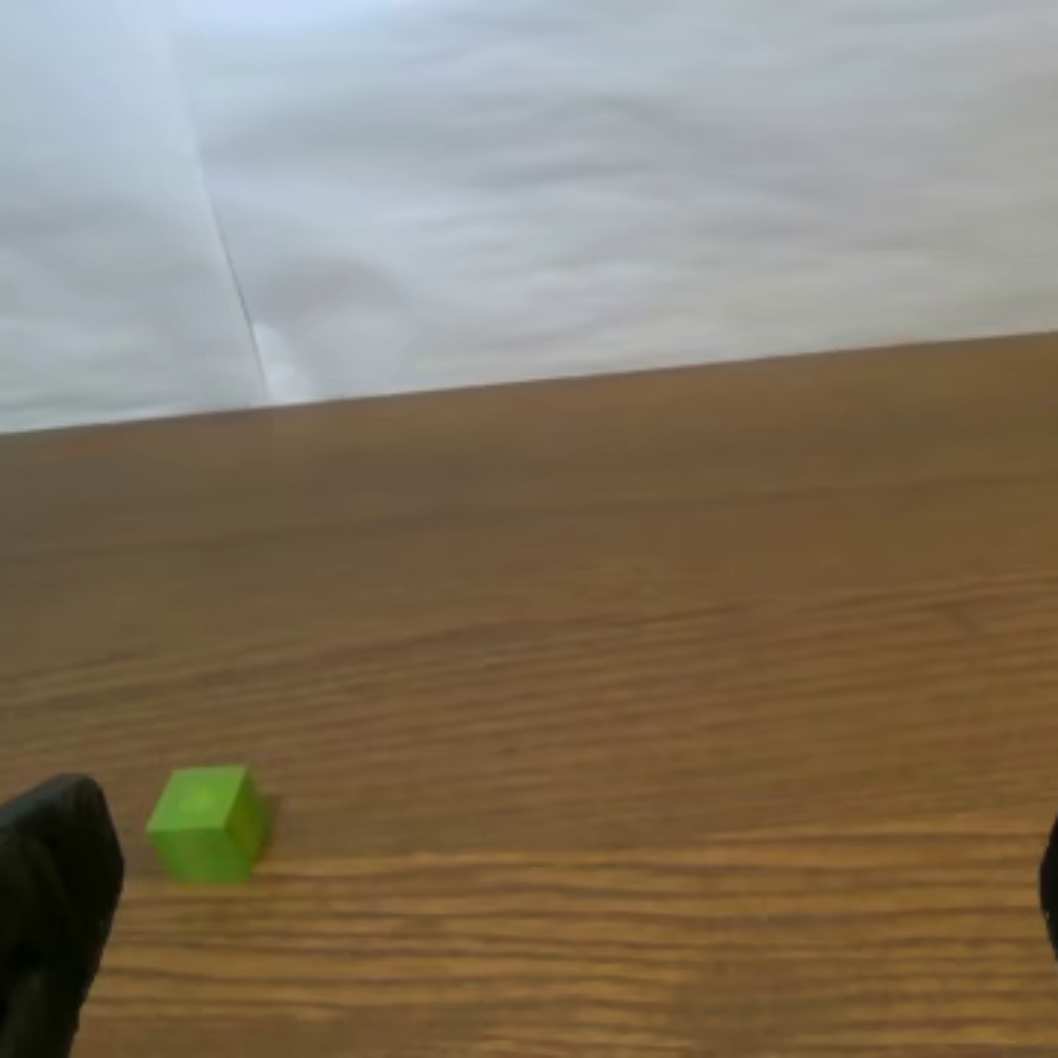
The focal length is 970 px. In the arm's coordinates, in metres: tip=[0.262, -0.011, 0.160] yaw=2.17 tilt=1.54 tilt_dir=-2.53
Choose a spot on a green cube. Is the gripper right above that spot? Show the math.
Green cube: at (207, 818)
Spot straight below the gripper: below the image
Error right in the image: about -0.143 m
Error up in the image: about 0.153 m
Image right, in the arm's axes = (cos(yaw), sin(yaw)) = (cos(2.17), sin(2.17)) = (-0.564, 0.826)
Image up, in the arm's axes = (-sin(yaw), cos(yaw)) = (-0.826, -0.564)
Move = error right * image right + error up * image up = -0.143 * (-0.564, 0.826) + 0.153 * (-0.826, -0.564) = (-0.046, -0.204) m
New position = tip + move = (0.262, -0.011) + (-0.046, -0.204) = (0.216, -0.215) m
Distance to move = sqrt((-0.046)^2 + (-0.204)^2) = 0.209 m
Lined up (within 0.02 m)? 0.209 >= 0.02, so no
